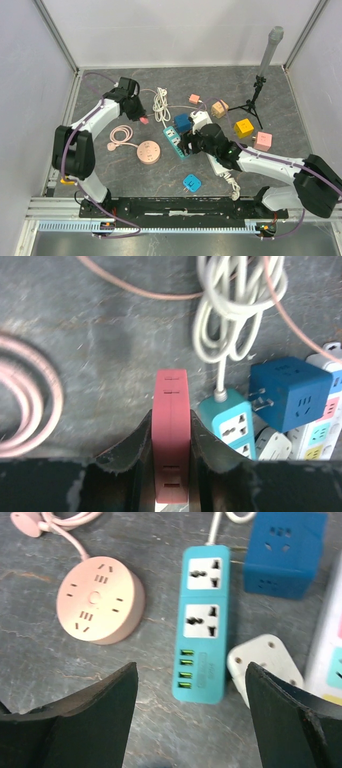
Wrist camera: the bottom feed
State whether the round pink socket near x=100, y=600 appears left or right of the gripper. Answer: left
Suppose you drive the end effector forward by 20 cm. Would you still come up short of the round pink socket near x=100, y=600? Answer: No
